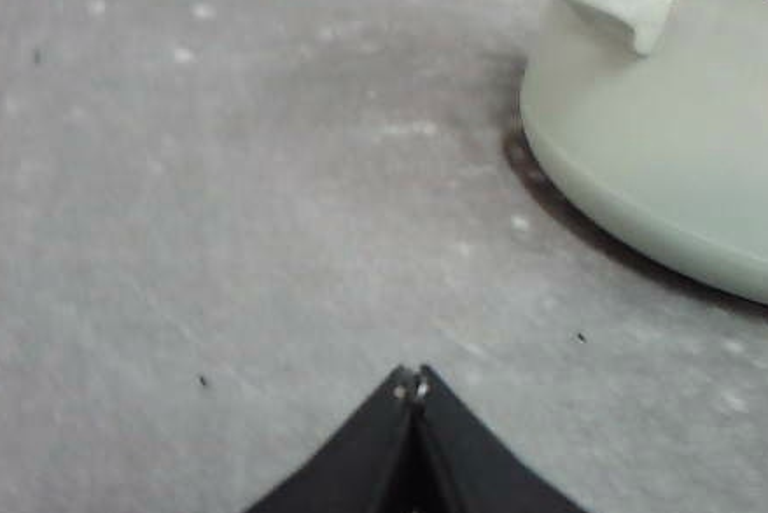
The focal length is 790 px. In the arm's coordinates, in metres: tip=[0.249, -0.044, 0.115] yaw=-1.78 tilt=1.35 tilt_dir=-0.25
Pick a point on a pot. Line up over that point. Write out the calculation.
Pot: at (749, 126)
Where the gripper would land: below the image
Gap right in the image ≈ 0.128 m
Gap up in the image ≈ 0.169 m
Image right, in the arm's axes = (cos(yaw), sin(yaw)) = (cos(-1.78), sin(-1.78)) = (-0.208, -0.978)
Image up, in the arm's axes = (-sin(yaw), cos(yaw)) = (0.978, -0.208)
Move = gap right * image right + gap up * image up = 0.128 * (-0.208, -0.978) + 0.169 * (0.978, -0.208) = (0.139, -0.160) m
Goal = tip + move = (0.249, -0.044) + (0.139, -0.160) = (0.388, -0.204) m
Length of the move = sqrt(0.139^2 + (-0.160)^2) = 0.212 m
Lined up to begin with (within 0.02 m)? 0.212 >= 0.02, so no
